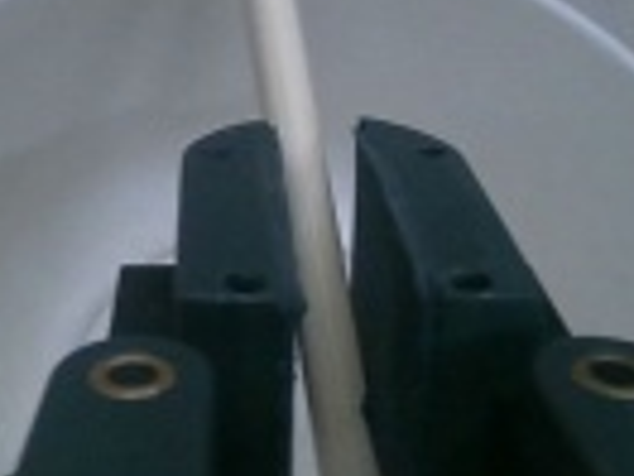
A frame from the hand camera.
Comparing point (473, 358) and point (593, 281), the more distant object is point (593, 281).
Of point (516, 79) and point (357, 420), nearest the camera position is point (357, 420).
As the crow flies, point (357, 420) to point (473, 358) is 0.7 in.
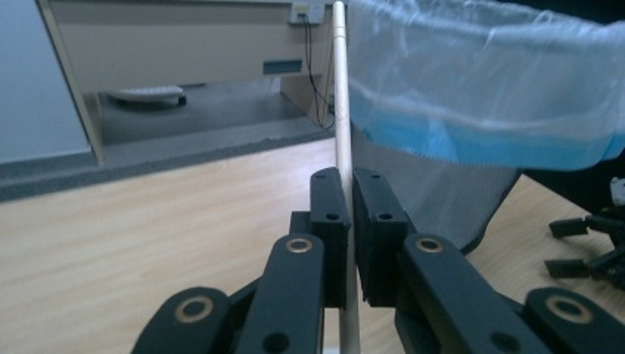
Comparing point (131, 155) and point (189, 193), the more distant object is point (131, 155).
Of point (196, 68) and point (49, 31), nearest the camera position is point (49, 31).
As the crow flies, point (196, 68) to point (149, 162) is 19.1 in.
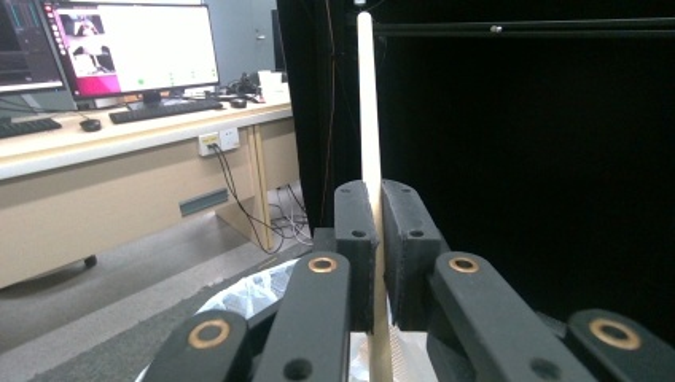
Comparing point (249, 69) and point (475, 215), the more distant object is point (249, 69).
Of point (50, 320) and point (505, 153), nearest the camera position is point (505, 153).
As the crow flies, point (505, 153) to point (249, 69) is 171.9 in.
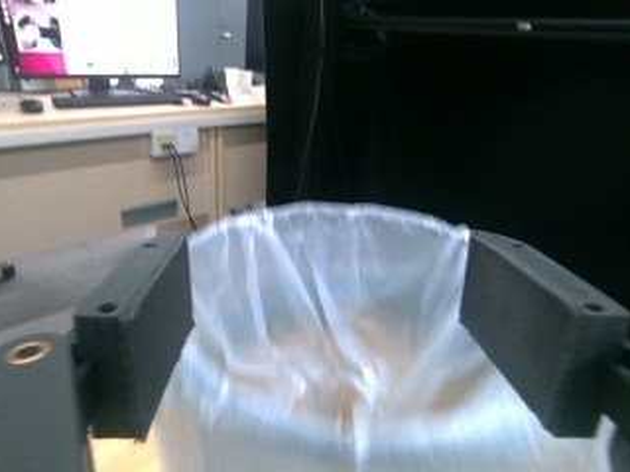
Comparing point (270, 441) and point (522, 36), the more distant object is point (522, 36).
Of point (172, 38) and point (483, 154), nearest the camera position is point (483, 154).
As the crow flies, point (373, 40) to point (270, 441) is 54.8 in.
